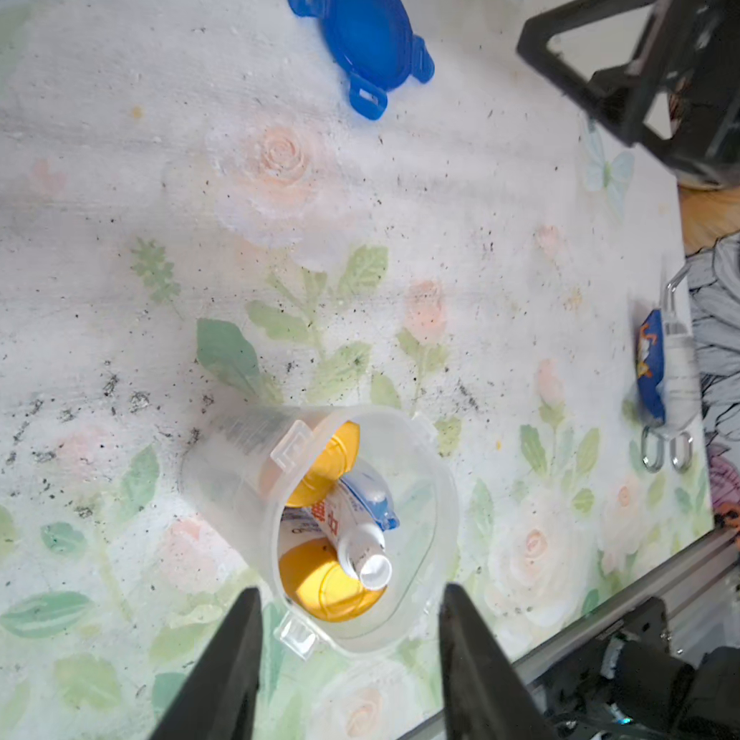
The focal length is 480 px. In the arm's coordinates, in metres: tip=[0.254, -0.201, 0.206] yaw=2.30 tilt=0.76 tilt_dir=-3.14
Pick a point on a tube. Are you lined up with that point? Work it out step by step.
Tube: at (356, 529)
Going straight down, the gripper lands at: (163, 468)
Offset right in the image ≈ 0.036 m
Offset up in the image ≈ -0.003 m
Image right, in the arm's axes = (cos(yaw), sin(yaw)) = (cos(2.30), sin(2.30)) = (-0.666, 0.746)
Image up, in the arm's axes = (-sin(yaw), cos(yaw)) = (-0.746, -0.666)
Move = offset right · image right + offset up · image up = 0.036 · (-0.666, 0.746) + (-0.003) · (-0.746, -0.666) = (-0.022, 0.029) m
Goal = tip + move = (0.254, -0.201) + (-0.022, 0.029) = (0.232, -0.172) m
Distance to move = √((-0.022)² + 0.029²) = 0.036 m
Lined up (within 0.02 m)? 0.036 ≥ 0.02, so no
